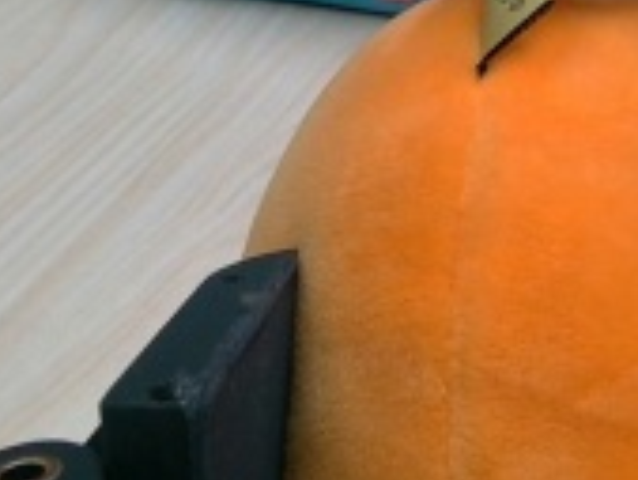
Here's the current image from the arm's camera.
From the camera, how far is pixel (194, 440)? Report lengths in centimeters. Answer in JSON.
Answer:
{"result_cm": 7}
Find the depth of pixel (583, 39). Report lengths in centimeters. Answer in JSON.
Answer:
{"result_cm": 9}
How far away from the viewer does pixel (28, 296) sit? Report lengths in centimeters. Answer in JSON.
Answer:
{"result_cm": 23}
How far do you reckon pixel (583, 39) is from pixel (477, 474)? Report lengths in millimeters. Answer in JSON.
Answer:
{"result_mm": 47}
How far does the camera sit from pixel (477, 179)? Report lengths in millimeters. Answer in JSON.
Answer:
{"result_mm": 80}
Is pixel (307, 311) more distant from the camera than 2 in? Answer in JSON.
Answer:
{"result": true}
